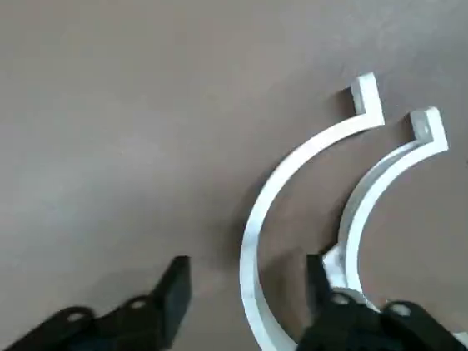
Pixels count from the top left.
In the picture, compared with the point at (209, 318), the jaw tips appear higher.
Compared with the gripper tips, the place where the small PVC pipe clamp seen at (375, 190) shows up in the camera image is higher.
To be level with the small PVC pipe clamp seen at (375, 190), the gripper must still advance 1.1 cm.
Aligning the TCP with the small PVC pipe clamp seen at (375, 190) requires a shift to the right.
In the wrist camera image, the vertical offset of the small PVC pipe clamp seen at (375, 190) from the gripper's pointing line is 3.5 cm up.
